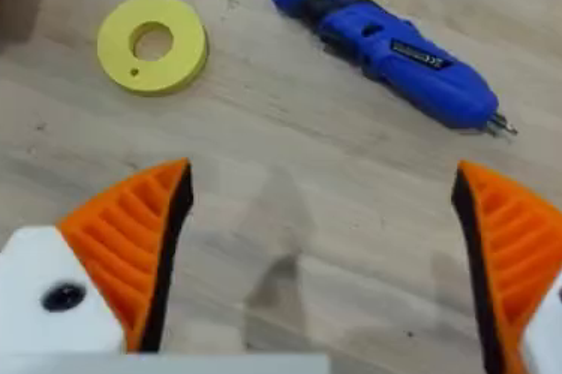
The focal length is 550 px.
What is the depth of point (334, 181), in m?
0.435
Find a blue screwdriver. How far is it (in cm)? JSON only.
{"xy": [376, 39], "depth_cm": 42.7}
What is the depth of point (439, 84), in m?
0.413
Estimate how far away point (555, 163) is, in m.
0.440
